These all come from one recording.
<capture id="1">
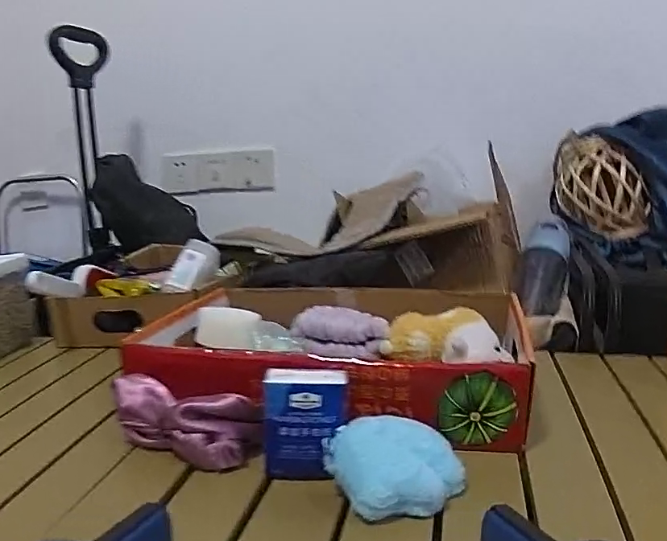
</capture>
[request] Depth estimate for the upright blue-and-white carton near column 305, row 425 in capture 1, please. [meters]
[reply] about 0.376 m
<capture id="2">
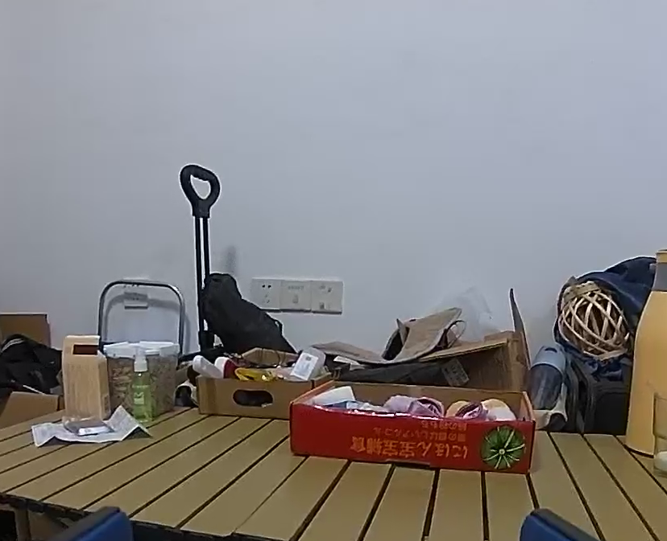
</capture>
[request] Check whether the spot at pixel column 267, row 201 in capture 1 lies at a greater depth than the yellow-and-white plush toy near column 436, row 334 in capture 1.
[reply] yes
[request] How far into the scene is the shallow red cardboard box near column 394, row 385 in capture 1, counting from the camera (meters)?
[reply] about 0.410 m
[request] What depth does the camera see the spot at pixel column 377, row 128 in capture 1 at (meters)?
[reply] about 1.176 m
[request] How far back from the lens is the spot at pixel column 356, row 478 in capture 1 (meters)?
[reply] about 0.334 m
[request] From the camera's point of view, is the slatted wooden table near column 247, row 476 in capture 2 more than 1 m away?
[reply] no
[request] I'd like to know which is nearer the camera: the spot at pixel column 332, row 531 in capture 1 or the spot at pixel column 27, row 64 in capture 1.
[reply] the spot at pixel column 332, row 531 in capture 1
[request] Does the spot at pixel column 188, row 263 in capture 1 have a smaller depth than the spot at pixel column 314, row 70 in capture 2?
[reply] yes
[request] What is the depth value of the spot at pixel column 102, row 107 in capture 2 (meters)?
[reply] about 1.763 m
